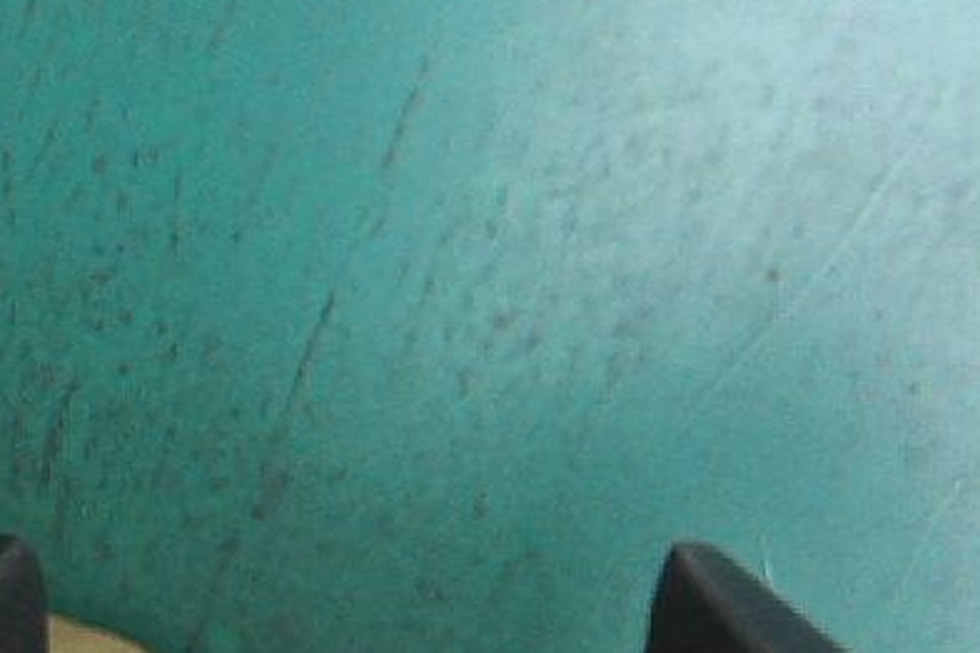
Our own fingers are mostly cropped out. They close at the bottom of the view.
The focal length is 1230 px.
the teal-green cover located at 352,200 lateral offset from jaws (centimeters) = right 0.3
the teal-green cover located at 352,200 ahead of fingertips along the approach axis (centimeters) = 14.8
